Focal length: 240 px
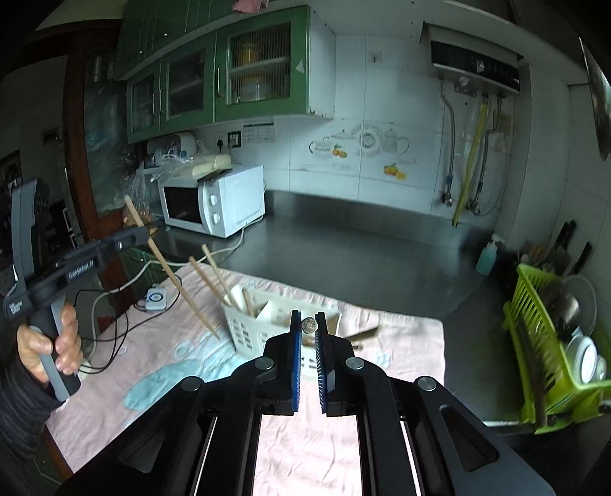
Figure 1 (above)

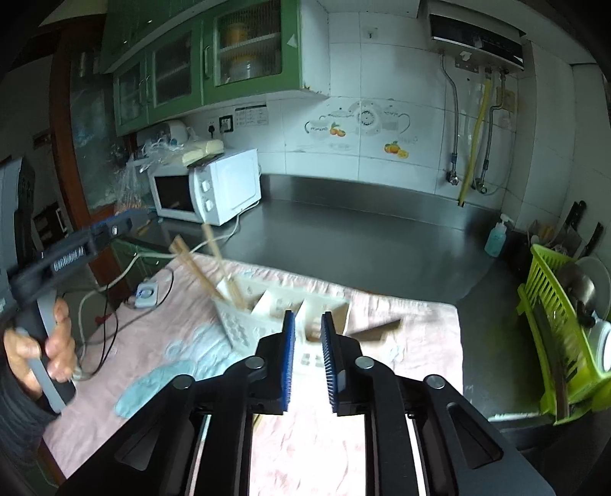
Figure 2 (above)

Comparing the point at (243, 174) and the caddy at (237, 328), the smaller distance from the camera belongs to the caddy at (237, 328).
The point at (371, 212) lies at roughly 961 millimetres from the camera.
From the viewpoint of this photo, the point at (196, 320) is 460 millimetres away.
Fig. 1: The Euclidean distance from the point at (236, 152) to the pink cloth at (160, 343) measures 995 millimetres.
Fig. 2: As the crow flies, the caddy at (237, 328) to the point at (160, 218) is 920 millimetres.
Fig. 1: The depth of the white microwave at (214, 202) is 832 millimetres.
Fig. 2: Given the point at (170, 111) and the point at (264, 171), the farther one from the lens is the point at (264, 171).
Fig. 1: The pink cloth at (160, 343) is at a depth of 444 millimetres.
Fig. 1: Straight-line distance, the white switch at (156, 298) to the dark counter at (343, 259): 611 millimetres.
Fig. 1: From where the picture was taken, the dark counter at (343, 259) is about 808 millimetres away.
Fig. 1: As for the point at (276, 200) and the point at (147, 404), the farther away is the point at (276, 200).
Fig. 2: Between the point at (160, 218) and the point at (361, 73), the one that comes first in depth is the point at (361, 73).
